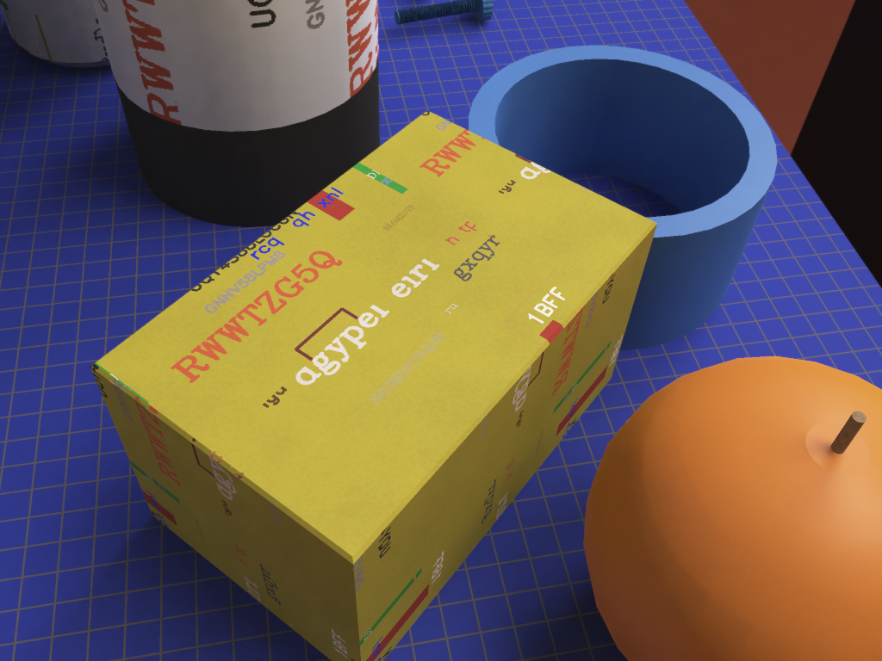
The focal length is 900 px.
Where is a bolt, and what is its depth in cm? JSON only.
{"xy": [445, 10], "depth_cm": 38.5}
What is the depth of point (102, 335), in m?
0.273
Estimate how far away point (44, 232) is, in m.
0.301
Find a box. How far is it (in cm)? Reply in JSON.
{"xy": [377, 378], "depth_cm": 18.6}
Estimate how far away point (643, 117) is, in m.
0.308
